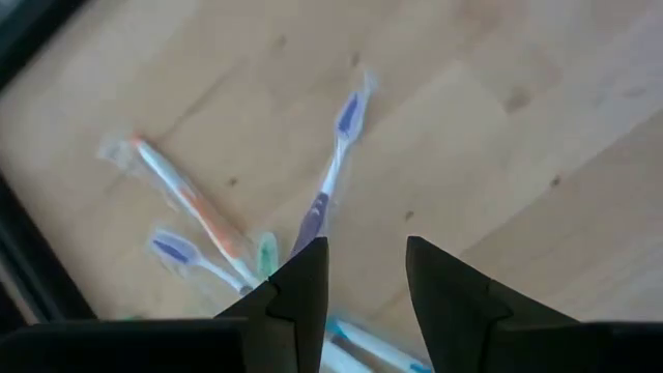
Compute the depth of the toothbrush at (350, 115) in camera coordinates. Answer in millimeters.
205

In the gripper's frame, what is the left/right and up/down move toward the toothbrush at (350, 115)? Answer in millimeters. Use signs: + is right and up.
[-1, +28]

